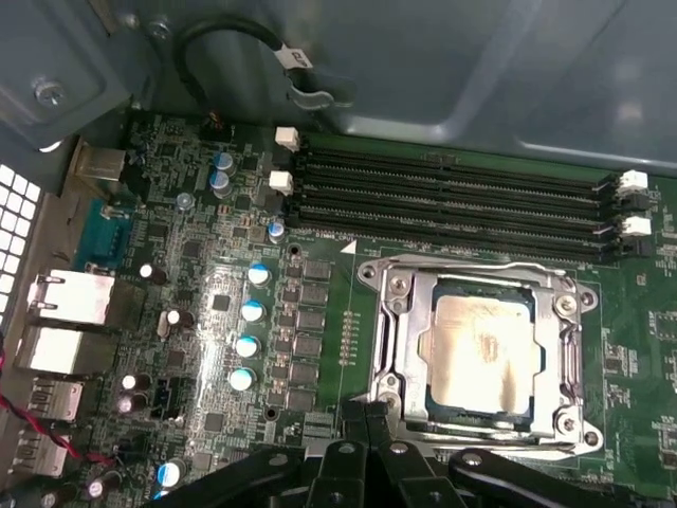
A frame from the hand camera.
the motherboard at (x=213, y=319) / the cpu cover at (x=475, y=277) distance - 109mm.
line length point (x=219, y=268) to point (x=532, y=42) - 139mm.
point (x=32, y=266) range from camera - 140mm.
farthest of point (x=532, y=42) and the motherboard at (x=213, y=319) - The motherboard at (x=213, y=319).
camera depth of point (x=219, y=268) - 175mm.
